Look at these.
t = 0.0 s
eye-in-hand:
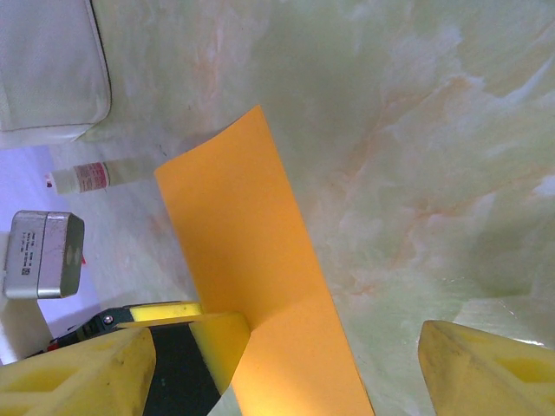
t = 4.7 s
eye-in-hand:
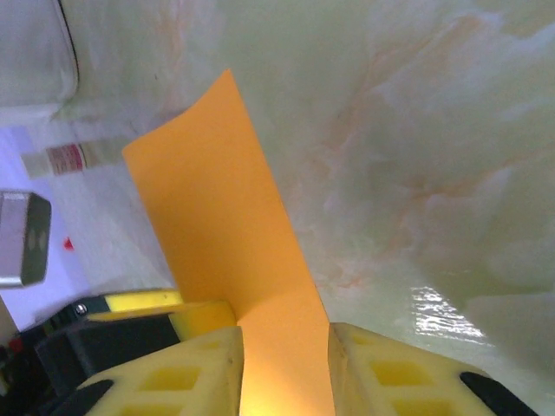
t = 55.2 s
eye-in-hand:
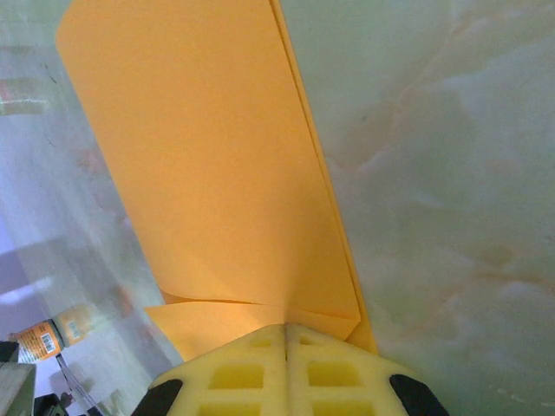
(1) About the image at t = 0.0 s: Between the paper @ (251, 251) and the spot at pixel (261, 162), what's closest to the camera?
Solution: Weighing the paper @ (251, 251) against the spot at pixel (261, 162) for camera distance, the nearer is the spot at pixel (261, 162).
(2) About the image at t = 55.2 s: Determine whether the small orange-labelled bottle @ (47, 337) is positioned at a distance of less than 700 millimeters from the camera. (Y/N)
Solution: Y
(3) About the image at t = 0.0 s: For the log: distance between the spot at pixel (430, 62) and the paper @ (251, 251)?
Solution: The 3D distance between the spot at pixel (430, 62) and the paper @ (251, 251) comes to 128 millimeters.
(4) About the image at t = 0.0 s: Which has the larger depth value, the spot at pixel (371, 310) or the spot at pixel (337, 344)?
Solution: Measured from the camera, the farther of the spot at pixel (371, 310) and the spot at pixel (337, 344) is the spot at pixel (337, 344).
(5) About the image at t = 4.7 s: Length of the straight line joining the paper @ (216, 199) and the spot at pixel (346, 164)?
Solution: The paper @ (216, 199) and the spot at pixel (346, 164) are 82 millimeters apart.
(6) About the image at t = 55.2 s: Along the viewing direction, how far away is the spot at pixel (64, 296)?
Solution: The camera sees the spot at pixel (64, 296) at a depth of 345 millimeters.
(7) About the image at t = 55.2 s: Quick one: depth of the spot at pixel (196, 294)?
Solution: The distance from the camera to the spot at pixel (196, 294) comes out to 127 millimeters.
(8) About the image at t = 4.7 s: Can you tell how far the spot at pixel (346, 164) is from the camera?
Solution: Along the camera's viewing axis, the spot at pixel (346, 164) is 104 millimeters out.
